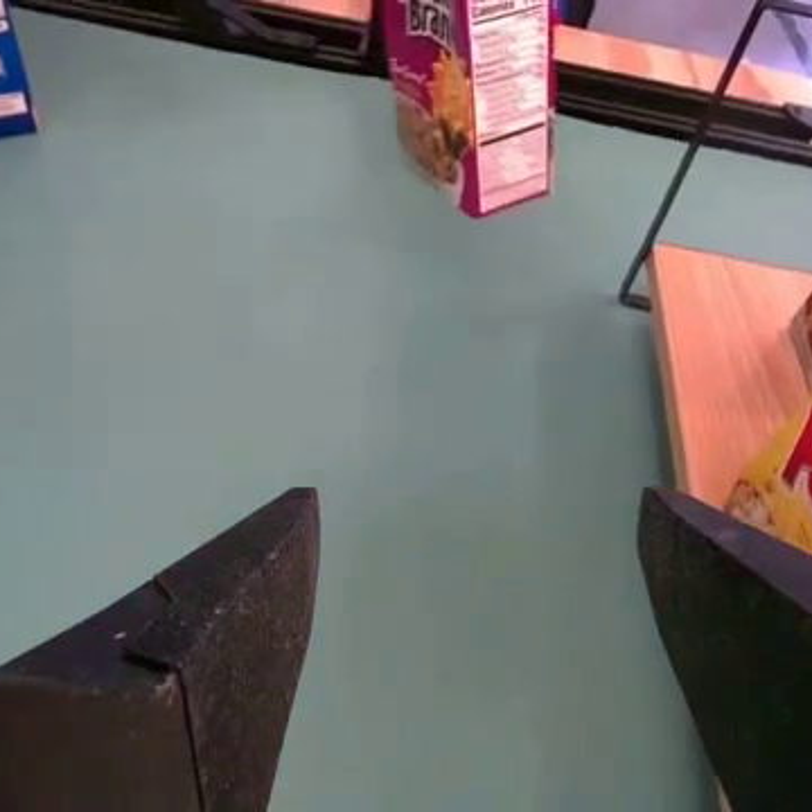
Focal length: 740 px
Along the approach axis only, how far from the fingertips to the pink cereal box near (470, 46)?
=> Roughly 0.21 metres
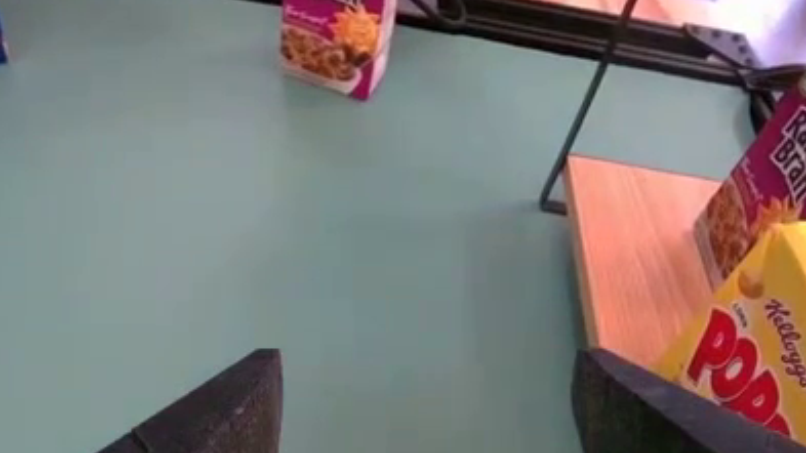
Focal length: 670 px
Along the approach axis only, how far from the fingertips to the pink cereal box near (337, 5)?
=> Roughly 0.39 metres
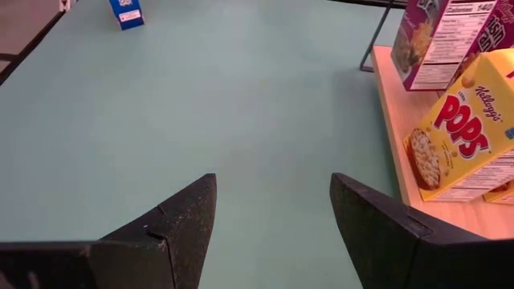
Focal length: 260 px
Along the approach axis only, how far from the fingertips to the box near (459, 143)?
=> Roughly 0.10 metres
